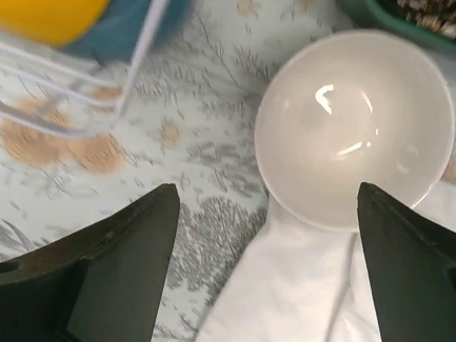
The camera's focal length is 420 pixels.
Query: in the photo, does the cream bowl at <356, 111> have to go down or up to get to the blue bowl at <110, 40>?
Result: up
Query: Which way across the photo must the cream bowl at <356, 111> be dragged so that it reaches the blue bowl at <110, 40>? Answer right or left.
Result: left
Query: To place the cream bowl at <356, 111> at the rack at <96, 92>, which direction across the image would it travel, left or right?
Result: left
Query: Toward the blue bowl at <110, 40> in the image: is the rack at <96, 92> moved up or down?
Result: up
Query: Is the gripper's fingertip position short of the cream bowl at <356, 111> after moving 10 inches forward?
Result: No.
